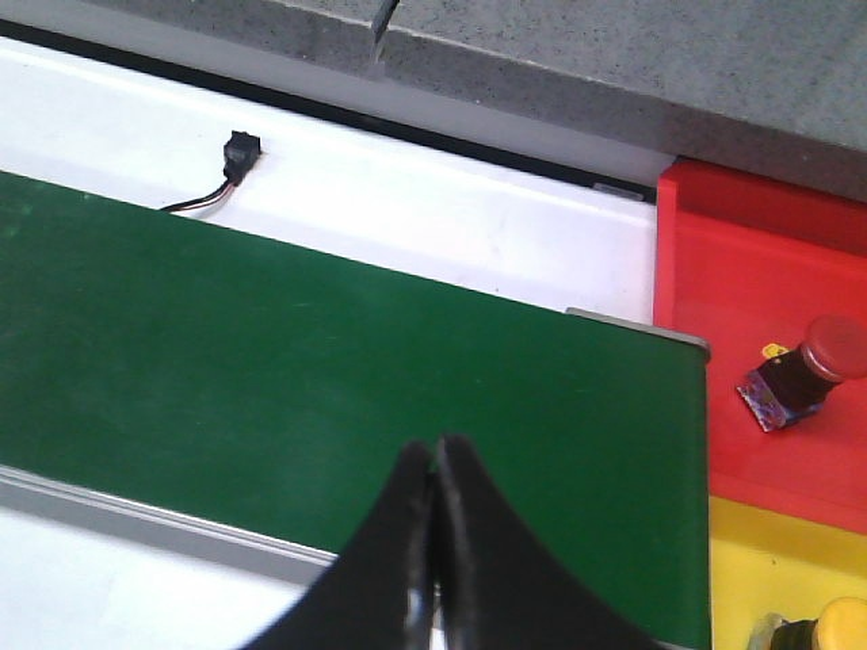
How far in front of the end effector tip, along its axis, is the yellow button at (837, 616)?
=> ~0.117m
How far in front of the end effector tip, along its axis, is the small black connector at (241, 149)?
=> ~0.381m
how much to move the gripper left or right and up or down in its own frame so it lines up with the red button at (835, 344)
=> Right 0.208m, down 0.070m
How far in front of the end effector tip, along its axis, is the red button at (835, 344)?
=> ~0.228m
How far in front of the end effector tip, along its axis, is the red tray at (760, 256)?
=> ~0.374m
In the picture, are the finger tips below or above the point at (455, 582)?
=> Above
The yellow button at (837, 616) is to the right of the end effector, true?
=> Yes
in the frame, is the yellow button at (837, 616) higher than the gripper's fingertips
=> No
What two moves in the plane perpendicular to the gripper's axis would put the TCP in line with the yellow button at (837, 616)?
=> Right 0.164m, down 0.144m
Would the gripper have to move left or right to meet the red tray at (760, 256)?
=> Right
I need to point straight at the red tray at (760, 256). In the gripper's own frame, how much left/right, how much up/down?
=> Right 0.234m, down 0.064m
